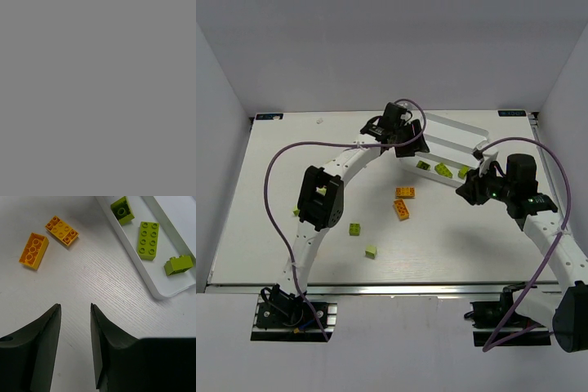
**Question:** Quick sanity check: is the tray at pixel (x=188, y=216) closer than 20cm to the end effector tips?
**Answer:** no

